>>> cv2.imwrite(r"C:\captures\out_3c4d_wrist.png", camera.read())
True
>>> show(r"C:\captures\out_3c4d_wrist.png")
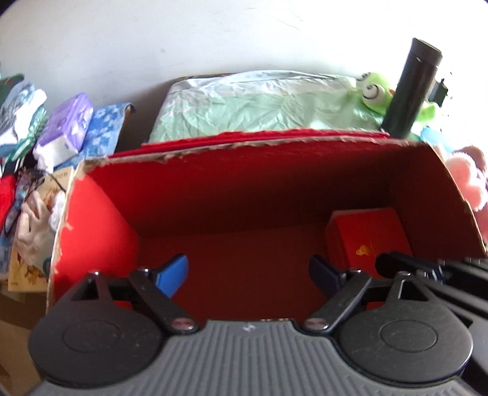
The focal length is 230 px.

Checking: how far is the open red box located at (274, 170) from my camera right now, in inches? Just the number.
6.7
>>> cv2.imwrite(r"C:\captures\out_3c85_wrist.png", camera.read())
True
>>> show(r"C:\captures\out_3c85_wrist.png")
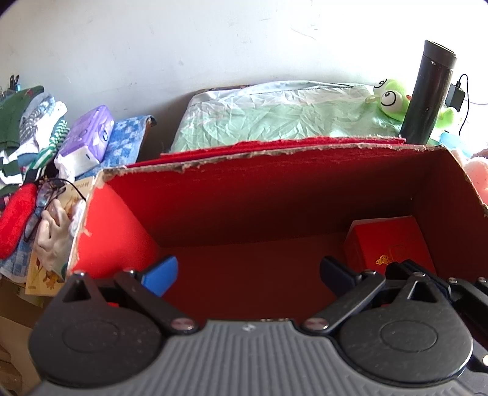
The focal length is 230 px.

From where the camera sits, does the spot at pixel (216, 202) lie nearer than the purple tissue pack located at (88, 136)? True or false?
true
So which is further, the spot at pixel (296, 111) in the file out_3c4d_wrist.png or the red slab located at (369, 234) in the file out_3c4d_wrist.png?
spot at pixel (296, 111) in the file out_3c4d_wrist.png
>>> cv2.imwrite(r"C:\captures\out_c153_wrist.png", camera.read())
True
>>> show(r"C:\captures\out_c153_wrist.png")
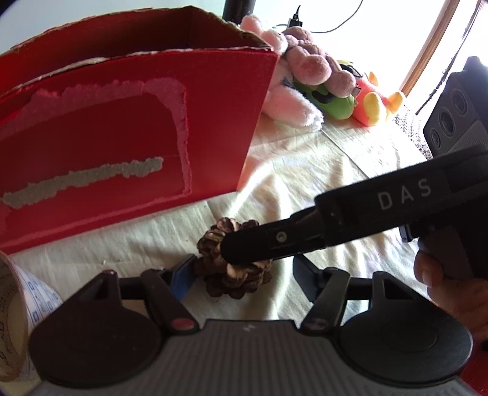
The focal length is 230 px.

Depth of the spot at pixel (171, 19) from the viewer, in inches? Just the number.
7.6
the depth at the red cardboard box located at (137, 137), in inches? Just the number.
4.5
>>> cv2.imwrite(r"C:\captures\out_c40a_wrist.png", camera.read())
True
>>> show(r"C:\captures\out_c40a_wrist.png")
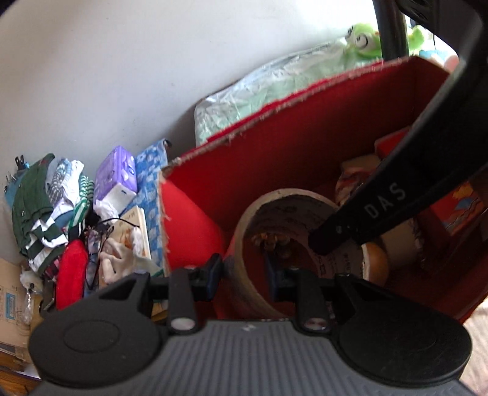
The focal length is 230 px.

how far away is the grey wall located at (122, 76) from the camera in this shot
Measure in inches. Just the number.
17.5
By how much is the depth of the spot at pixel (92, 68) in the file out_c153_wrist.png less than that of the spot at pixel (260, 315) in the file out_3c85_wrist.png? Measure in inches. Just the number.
5.3
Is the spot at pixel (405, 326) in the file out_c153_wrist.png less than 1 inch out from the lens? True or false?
false
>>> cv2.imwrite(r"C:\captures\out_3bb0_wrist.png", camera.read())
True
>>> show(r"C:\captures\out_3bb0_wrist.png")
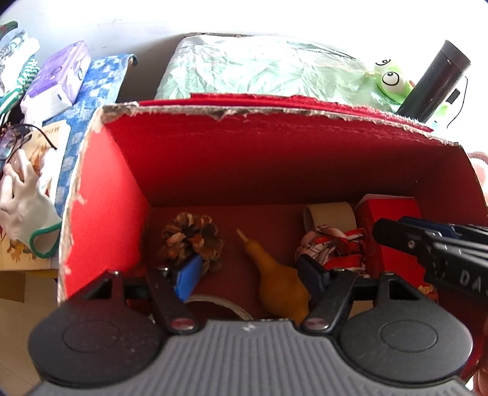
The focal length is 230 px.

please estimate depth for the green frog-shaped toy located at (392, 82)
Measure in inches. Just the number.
13.4
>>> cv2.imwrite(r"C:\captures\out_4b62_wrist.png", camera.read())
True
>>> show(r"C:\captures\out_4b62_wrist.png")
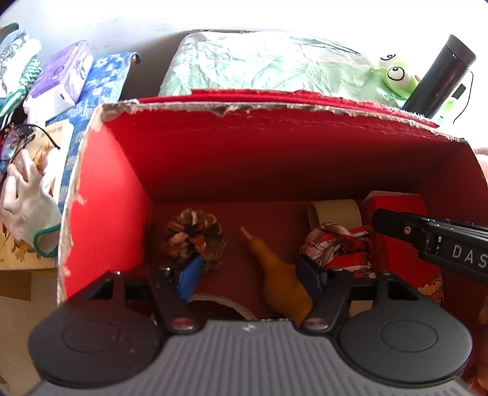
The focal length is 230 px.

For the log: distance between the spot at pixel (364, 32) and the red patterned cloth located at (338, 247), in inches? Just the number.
21.4
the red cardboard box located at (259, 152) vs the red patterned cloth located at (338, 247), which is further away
red patterned cloth
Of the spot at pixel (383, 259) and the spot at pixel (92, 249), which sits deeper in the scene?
spot at pixel (383, 259)
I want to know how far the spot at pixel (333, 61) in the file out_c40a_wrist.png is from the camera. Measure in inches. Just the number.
16.8
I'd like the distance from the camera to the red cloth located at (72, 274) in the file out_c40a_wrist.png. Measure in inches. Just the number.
13.4
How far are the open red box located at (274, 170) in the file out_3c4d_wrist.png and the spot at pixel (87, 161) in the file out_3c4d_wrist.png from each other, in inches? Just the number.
5.6
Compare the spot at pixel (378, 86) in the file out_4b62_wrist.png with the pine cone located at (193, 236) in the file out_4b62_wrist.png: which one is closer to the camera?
pine cone located at (193, 236) in the file out_4b62_wrist.png
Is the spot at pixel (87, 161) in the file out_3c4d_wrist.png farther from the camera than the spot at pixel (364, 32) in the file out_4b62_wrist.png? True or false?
false
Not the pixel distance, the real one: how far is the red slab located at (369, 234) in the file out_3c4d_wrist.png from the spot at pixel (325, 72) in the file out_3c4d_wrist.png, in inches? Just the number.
19.1
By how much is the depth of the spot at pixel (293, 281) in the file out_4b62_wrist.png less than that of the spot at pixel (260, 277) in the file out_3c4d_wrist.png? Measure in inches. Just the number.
2.1
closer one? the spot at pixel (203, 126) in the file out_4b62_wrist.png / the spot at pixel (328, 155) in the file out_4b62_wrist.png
spot at pixel (203, 126) in the file out_4b62_wrist.png
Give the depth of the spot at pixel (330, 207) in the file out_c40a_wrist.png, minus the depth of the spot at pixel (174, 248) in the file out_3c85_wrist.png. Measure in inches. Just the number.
-4.5
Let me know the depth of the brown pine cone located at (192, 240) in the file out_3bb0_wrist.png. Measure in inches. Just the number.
6.5
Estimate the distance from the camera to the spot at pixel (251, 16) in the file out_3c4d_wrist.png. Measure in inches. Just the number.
14.8
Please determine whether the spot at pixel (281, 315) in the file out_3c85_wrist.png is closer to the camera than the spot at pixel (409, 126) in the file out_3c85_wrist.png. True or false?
true
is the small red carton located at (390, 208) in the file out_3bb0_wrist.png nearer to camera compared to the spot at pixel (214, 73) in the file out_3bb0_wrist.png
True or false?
true
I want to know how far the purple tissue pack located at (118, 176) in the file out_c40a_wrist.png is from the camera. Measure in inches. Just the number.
16.1
